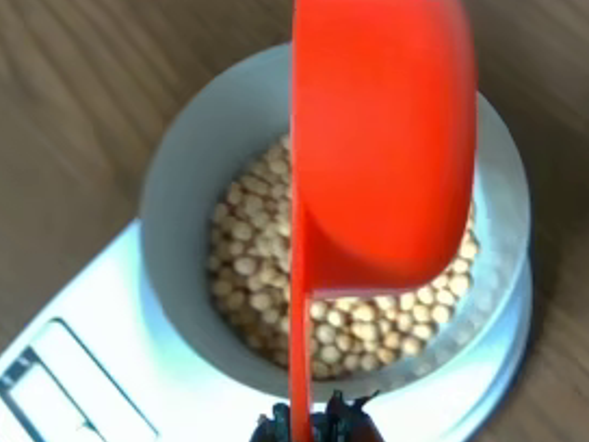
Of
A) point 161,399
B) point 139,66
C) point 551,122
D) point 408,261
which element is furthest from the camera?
point 139,66

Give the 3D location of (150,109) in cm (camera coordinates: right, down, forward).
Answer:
(-6.9, -5.3, 33.6)

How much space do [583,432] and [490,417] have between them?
0.034 meters

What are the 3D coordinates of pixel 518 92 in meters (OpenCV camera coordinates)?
(0.098, -0.056, 0.306)

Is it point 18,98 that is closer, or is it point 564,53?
point 564,53

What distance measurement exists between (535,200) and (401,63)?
8.01 inches

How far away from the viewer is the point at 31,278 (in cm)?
31.8

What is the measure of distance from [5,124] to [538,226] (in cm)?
25.5

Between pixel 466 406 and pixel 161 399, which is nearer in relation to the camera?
pixel 466 406

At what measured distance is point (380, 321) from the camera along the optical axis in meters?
0.237

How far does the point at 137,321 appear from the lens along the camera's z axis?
0.278m

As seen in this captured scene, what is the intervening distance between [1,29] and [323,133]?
0.321m

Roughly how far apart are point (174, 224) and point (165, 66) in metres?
0.130

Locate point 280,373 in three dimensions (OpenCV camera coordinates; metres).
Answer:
(-0.005, 0.050, 0.230)

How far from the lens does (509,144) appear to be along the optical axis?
21.1cm

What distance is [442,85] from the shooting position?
105 mm

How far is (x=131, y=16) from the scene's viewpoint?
35.5 cm

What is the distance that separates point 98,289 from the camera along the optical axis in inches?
11.22

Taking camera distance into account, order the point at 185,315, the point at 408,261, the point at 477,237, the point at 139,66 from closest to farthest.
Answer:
the point at 408,261, the point at 185,315, the point at 477,237, the point at 139,66

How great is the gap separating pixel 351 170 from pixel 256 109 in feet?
0.498

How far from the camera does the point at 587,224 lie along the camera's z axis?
0.282 m

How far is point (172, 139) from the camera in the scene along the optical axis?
9.15 inches

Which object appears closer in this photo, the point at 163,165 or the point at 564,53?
the point at 163,165
